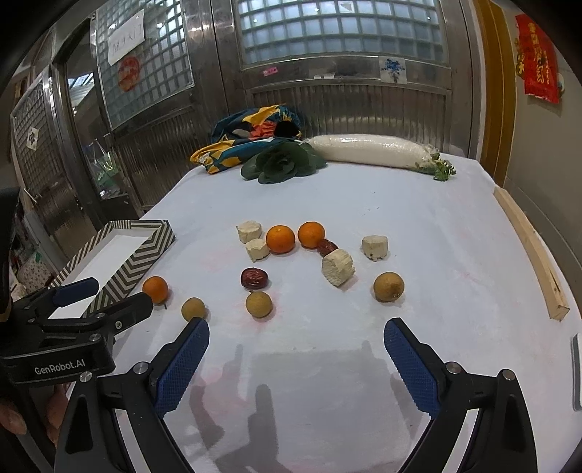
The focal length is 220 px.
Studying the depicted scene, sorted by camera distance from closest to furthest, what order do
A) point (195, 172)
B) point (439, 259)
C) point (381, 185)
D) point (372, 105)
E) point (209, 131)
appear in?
1. point (439, 259)
2. point (381, 185)
3. point (372, 105)
4. point (195, 172)
5. point (209, 131)

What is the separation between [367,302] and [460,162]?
0.555m

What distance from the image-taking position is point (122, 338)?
0.625ft

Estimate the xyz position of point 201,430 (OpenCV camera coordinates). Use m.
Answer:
(-0.070, 0.132, 0.123)

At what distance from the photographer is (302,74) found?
0.496 metres

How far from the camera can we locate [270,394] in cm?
14.6

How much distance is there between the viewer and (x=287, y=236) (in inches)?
9.93

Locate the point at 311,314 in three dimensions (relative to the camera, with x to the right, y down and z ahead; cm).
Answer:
(1.7, 5.1, 19.7)

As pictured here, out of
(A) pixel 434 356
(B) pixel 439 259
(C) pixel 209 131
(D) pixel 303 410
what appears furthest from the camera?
(C) pixel 209 131

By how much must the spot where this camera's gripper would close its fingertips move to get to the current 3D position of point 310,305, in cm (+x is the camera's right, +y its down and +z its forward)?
(1.6, 0.8, 7.5)

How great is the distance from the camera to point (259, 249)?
25.2 cm

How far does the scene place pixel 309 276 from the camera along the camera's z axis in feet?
0.760

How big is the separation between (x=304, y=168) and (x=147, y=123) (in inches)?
32.49

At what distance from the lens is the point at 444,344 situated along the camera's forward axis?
149 millimetres

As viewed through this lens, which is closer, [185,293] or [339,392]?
[339,392]

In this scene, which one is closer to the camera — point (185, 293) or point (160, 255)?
point (185, 293)

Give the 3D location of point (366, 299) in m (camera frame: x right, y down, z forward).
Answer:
(0.069, 0.039, 0.199)

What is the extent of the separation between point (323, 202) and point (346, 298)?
7.29 inches

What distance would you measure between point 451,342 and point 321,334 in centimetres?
11.8

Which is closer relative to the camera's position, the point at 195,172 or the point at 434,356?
the point at 434,356

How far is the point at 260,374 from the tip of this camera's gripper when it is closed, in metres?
0.068

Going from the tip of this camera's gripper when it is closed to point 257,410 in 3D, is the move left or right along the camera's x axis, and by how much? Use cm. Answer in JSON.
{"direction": "left", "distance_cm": 2.7}

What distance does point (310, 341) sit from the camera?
0.177m

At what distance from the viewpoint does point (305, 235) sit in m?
0.254

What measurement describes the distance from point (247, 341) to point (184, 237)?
221mm

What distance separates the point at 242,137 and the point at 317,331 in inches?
25.39

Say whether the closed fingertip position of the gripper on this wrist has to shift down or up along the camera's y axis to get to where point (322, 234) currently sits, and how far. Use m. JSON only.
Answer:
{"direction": "up", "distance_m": 0.063}
